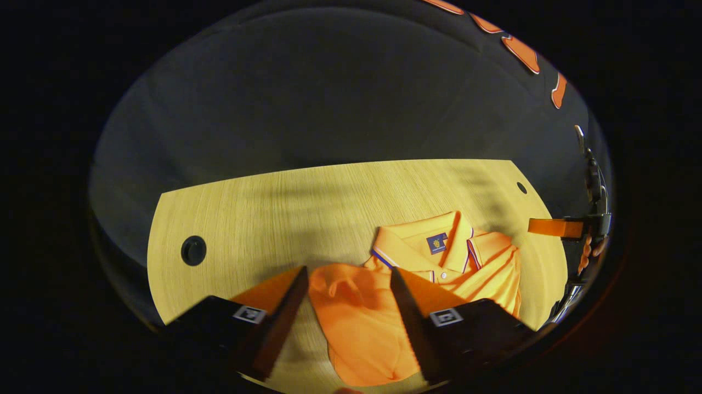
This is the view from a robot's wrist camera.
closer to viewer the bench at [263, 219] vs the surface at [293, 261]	the surface at [293, 261]
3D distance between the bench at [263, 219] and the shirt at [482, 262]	38.4 cm
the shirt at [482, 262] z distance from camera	22.1 cm
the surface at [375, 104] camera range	21.3 cm
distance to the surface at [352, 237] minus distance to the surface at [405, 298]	15.8 cm
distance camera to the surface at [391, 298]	19.0 cm
